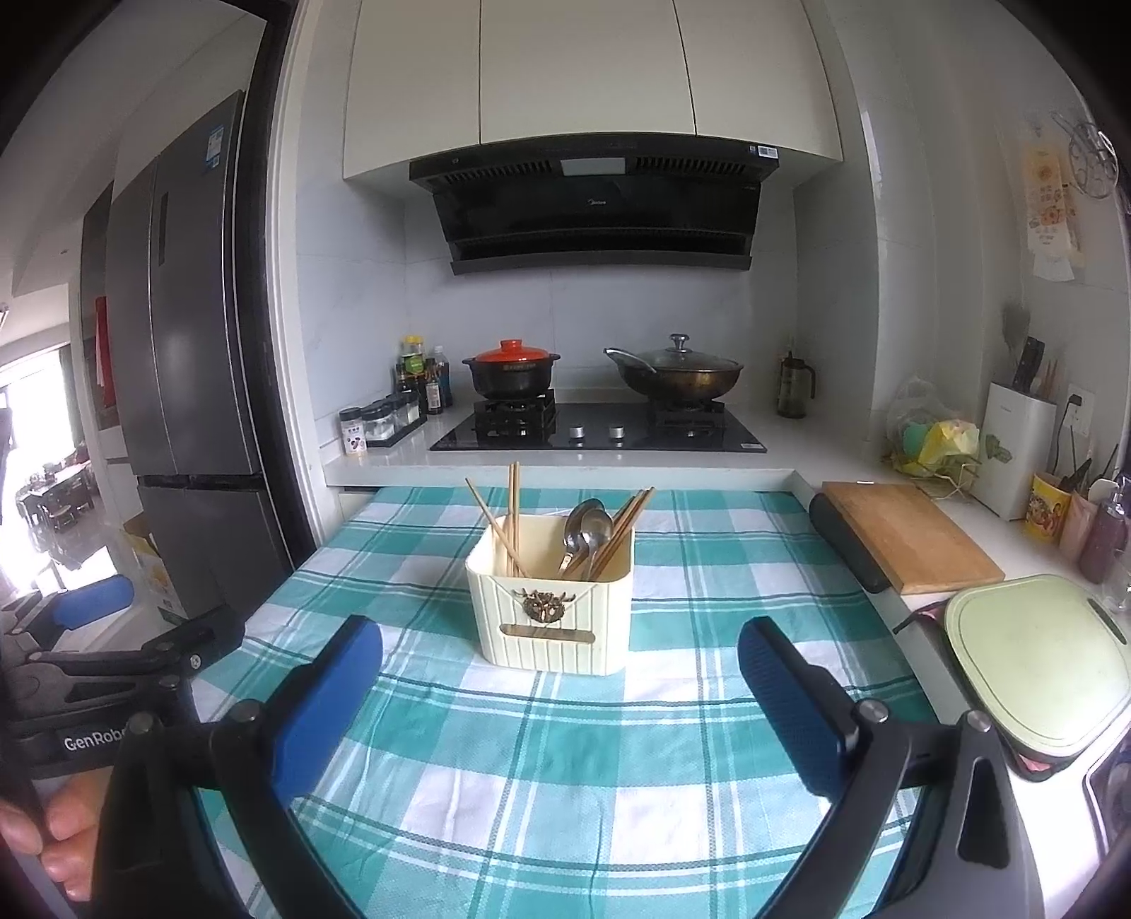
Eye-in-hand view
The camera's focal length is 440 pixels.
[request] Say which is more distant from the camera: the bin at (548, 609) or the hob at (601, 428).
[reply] The hob
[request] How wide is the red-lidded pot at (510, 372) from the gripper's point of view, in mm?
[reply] ~207 millimeters
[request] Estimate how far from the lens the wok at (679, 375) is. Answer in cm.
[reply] ~91.6 centimeters
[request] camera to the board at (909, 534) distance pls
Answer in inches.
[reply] ~18.9 inches
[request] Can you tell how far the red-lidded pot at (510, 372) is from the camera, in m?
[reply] ~1.028 meters
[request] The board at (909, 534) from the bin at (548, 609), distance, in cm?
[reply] ~52.9 centimeters
